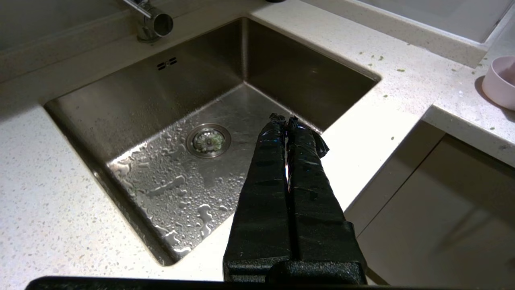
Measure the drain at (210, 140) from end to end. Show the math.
True span: about 11.4 cm
Edge pixels: (186, 140), (231, 140)
Span in pixels = 231 - 186 = 45 px
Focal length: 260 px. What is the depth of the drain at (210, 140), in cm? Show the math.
Distance from the camera = focal length * true span / span in pixels = 260 * 11.4 / 45 = 65.9 cm
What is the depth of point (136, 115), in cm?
59.9
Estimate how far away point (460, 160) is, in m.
0.501
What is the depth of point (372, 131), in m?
0.419
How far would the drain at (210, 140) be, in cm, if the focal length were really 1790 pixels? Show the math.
Distance from the camera = focal length * true span / span in pixels = 1790 * 11.4 / 45 = 453.5 cm
